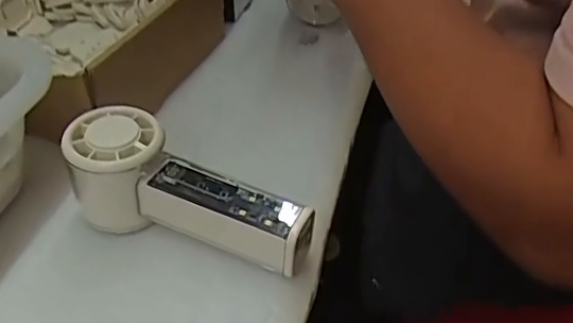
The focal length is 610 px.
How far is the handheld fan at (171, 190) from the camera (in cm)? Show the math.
Edge pixels: (62, 155), (314, 217)
Real span ~ 15.0 cm
Apparent span = sqrt((314 - 62)**2 + (217 - 155)**2) = 260 px
Depth = focal length * real span / apparent span = 610 * 15.0 / 260 = 35.2 cm
